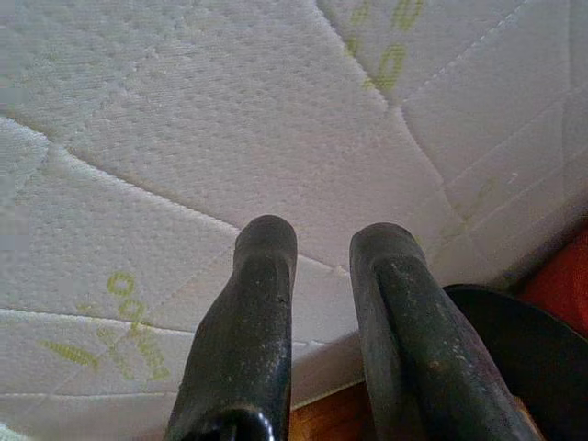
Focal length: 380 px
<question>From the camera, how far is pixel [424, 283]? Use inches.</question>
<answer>2.7 in.</answer>
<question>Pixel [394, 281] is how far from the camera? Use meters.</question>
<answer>0.069 m.</answer>
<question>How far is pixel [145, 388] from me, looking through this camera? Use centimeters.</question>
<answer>32.7 cm.</answer>
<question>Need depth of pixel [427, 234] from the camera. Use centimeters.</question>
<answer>32.2 cm.</answer>
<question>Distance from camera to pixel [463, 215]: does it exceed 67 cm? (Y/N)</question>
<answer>N.</answer>
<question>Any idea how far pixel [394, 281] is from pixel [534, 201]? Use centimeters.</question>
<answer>36.8 cm.</answer>
